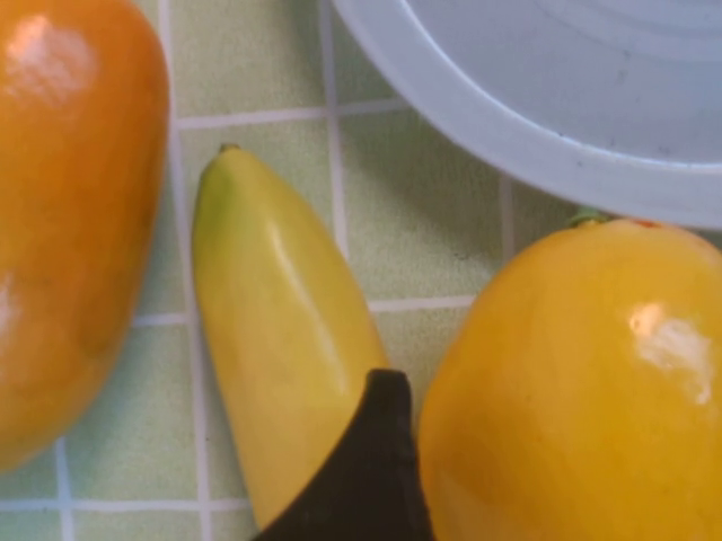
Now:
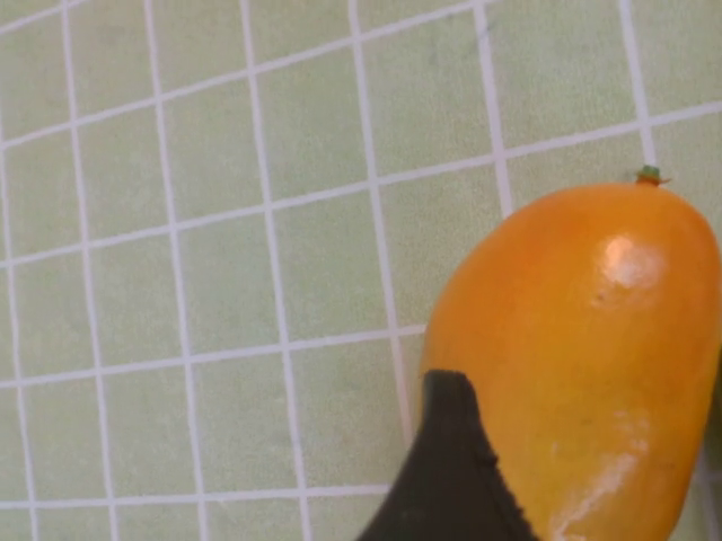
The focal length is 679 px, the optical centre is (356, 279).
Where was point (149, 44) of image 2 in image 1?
out of view
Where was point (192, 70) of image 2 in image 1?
out of view
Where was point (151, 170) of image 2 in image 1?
out of view
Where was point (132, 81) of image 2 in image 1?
out of view
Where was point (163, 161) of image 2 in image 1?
out of view
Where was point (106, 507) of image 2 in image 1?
out of view
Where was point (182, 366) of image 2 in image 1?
out of view
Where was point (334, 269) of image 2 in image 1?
out of view
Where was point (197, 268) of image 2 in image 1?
out of view
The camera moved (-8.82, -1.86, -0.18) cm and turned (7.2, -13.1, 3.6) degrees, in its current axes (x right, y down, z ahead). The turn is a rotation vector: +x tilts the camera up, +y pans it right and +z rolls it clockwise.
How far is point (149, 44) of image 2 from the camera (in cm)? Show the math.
In image 1: out of view, so can't triangulate
Depth: about 27.0 cm
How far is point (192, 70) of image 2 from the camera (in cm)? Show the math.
In image 1: out of view, so can't triangulate
Depth: about 26.2 cm
